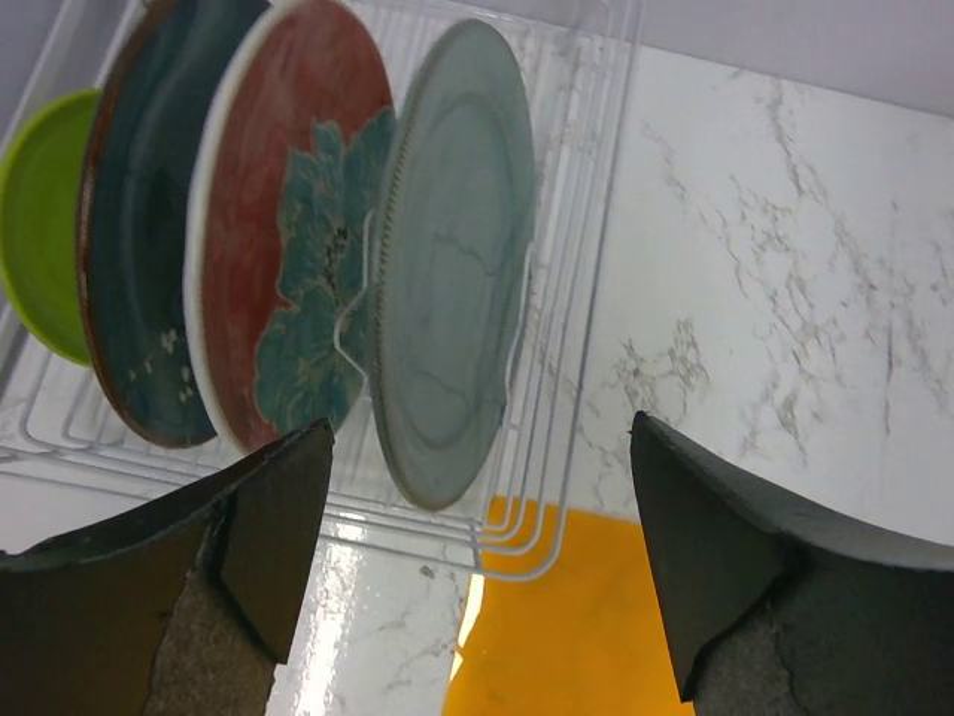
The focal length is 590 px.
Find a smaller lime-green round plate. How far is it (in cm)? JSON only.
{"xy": [40, 167], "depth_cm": 26.6}
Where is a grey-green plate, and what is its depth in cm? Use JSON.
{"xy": [452, 230], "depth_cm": 25.1}
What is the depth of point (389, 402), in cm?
20.2
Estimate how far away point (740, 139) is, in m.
0.45
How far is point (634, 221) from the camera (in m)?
0.43
